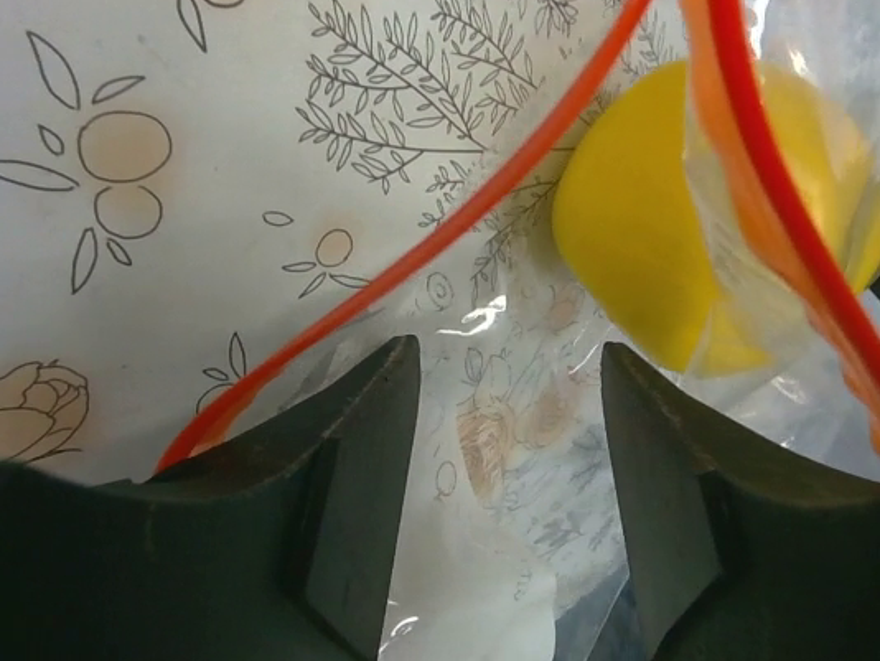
**Question:** To bring the camera into contact with one of the lemon at pixel (628, 234) or the fruit at pixel (122, 147), which needs less travel?
**Answer:** the fruit

**Question:** Which way, left or right, should the view swing so the shot moves off the lemon at pixel (628, 234) and onto the fruit at pixel (122, 147)?
**Answer:** left

**Question:** Project the centers of the fruit at pixel (122, 147) and the lemon at pixel (628, 234) onto the image's horizontal axis. Which end of the resulting interval, left or right, comes from the fruit at pixel (122, 147)?
**Answer:** left

**Question:** Which of the fruit at pixel (122, 147) or the lemon at pixel (628, 234) could the wrist camera touch with a shorter straight move?
**Answer:** the fruit

